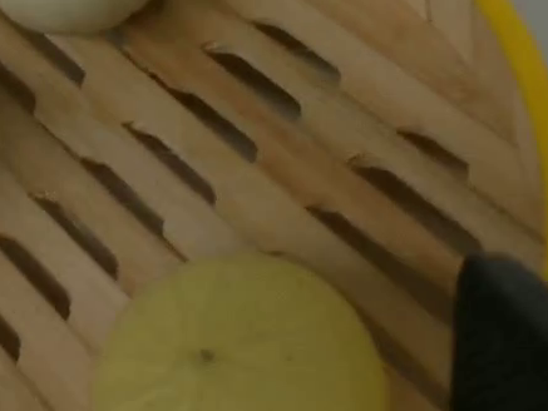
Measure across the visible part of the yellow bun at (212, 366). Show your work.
True span ≈ 5.5 cm
Opposite edges: (94, 366), (386, 366)
Apparent span = 386 − 94 = 292 px
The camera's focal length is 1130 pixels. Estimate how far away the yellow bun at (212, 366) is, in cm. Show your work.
Depth = focal length × true span / apparent span = 1130 × 5.5 / 292 = 21.3 cm
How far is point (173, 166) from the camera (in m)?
0.279
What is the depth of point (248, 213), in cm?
26.4
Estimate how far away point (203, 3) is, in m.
0.304
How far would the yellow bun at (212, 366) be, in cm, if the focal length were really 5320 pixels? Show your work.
Depth = focal length × true span / apparent span = 5320 × 5.5 / 292 = 100.2 cm
